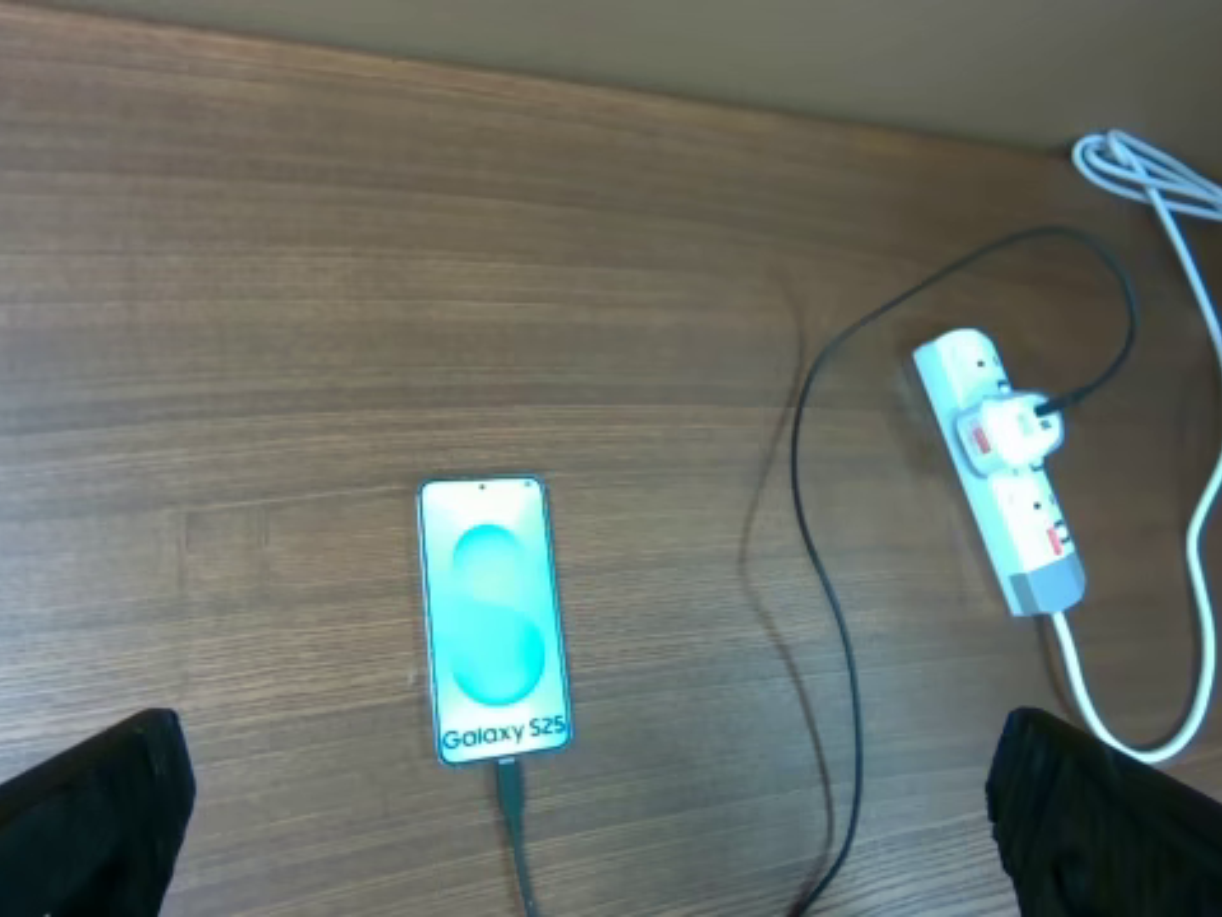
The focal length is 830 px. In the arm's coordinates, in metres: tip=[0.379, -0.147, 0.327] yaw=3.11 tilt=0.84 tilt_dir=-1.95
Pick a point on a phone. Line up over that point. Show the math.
Phone: at (502, 699)
Going straight down, the gripper lands at: (344, 733)
Error right in the picture ≈ 0.077 m
Error up in the picture ≈ 0.018 m
Picture right, in the arm's axes = (cos(yaw), sin(yaw)) = (cos(3.11), sin(3.11)) = (-1.000, 0.032)
Picture up, in the arm's axes = (-sin(yaw), cos(yaw)) = (-0.032, -1.000)
Move = error right × picture right + error up × picture up = 0.077 × (-1.000, 0.032) + 0.018 × (-0.032, -1.000) = (-0.078, -0.016) m
New position = tip + move = (0.379, -0.147) + (-0.078, -0.016) = (0.301, -0.163) m
Length of the move = √((-0.078)² + (-0.016)²) = 0.080 m
Lined up already (within 0.02 m)? 0.080 ≥ 0.02, so no
